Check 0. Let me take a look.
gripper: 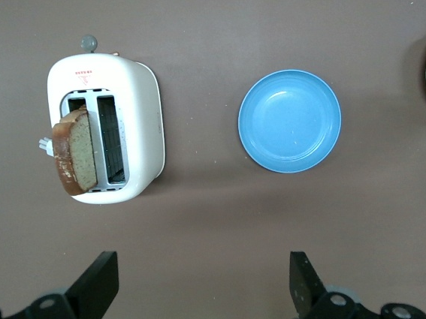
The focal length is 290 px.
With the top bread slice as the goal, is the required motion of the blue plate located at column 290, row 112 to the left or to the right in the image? Left.
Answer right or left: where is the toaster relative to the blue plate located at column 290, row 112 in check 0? Left.
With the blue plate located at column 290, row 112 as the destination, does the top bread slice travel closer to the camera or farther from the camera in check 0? Farther.
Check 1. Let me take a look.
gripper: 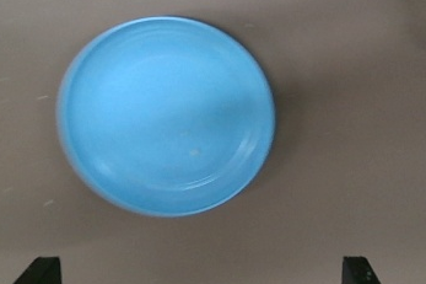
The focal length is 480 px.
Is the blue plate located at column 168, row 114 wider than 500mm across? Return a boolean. False
